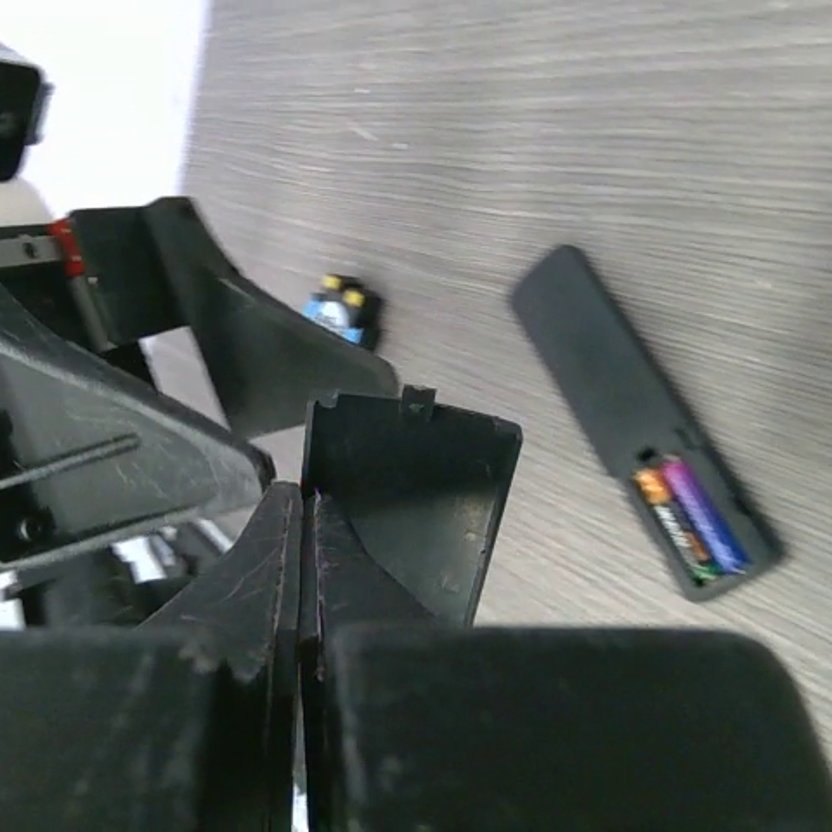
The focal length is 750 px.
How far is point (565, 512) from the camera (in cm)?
32.2
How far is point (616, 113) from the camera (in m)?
0.31
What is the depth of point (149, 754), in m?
0.03
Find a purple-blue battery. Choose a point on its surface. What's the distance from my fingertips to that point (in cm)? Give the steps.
Where the fingertips would meet: pixel (304, 503), depth: about 14.9 cm
Purple-blue battery: pixel (711, 527), depth: about 25.9 cm
Ahead = object depth - fingertip depth = 25.9 - 14.9 = 11.0 cm
Right of the fingertips: about 13.9 cm
Down from the fingertips: about 2.1 cm
Straight-line distance = sqrt(ahead^2 + right^2 + down^2) = sqrt(11.0^2 + 13.9^2 + 2.1^2) = 17.8 cm
